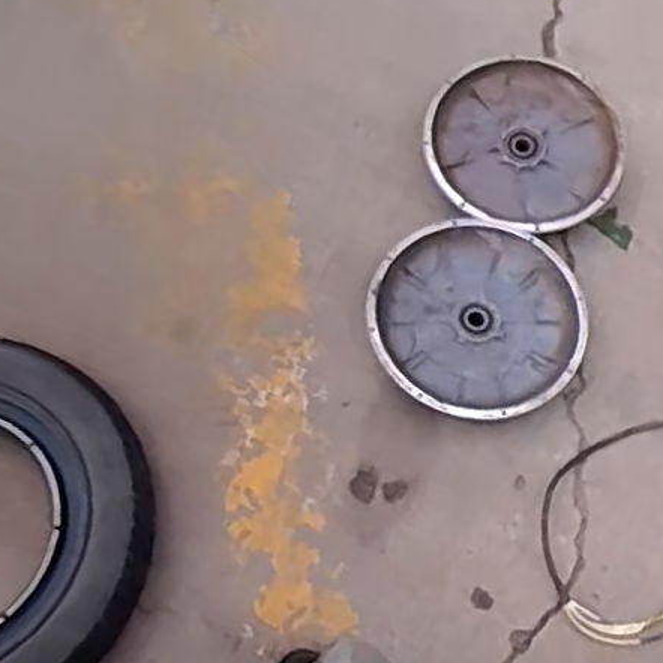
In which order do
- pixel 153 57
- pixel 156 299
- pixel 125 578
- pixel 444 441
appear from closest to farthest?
pixel 125 578
pixel 444 441
pixel 156 299
pixel 153 57

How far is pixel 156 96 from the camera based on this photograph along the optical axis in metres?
1.020

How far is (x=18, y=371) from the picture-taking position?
2.585 ft

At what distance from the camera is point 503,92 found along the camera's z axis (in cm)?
99.9

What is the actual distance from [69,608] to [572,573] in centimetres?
43.7

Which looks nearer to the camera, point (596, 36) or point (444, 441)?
point (444, 441)

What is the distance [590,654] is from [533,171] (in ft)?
1.671

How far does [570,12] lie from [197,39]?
450 mm

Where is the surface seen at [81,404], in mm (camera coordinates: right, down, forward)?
(-212, 63, 780)

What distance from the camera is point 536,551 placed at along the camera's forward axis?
801mm

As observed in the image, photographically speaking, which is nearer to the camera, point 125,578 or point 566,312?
point 125,578

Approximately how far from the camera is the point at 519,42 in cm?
107.9

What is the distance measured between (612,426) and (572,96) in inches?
14.68

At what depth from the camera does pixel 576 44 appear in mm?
1083

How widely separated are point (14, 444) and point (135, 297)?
213 millimetres

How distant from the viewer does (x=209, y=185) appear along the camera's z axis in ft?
3.278

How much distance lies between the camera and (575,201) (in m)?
0.964

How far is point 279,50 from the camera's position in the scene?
3.544ft

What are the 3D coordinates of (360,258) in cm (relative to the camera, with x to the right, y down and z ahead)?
(3.2, -7.6, 95.3)

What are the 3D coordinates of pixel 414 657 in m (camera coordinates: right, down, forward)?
(0.072, 0.285, 0.755)

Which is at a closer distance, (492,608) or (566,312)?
(492,608)

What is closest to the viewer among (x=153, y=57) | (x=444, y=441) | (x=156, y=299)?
(x=444, y=441)

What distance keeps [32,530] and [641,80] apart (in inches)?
32.58
